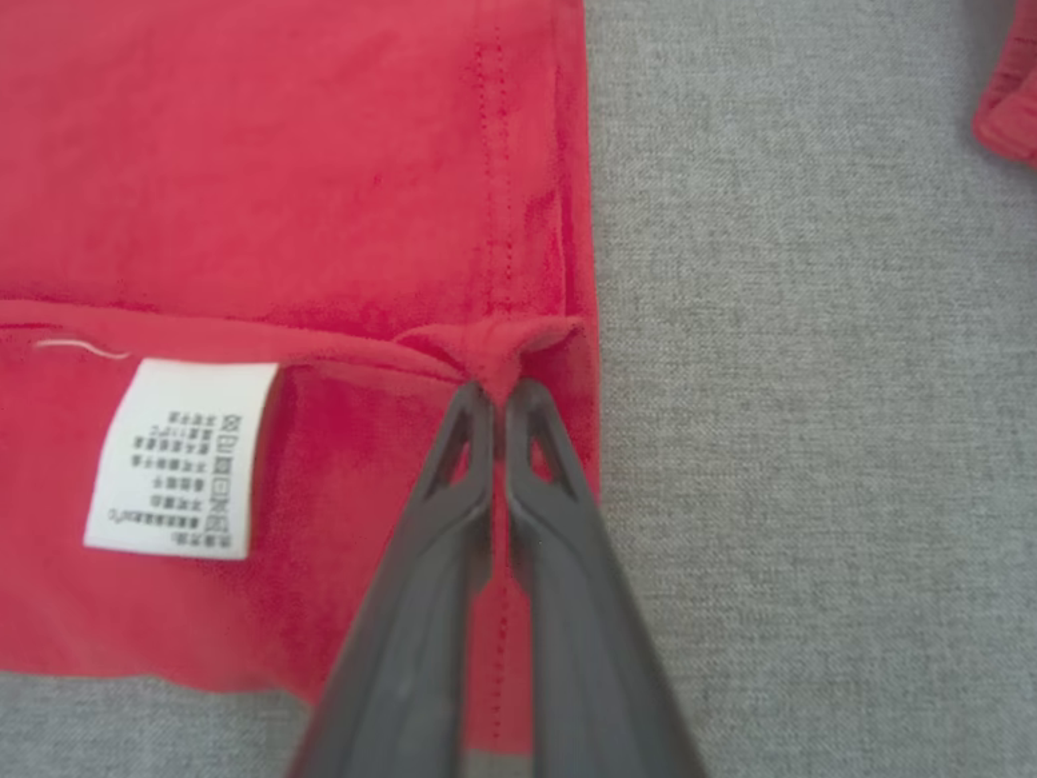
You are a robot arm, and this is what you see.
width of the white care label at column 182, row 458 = 1.0 in.
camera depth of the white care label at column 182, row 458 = 4.1 in.
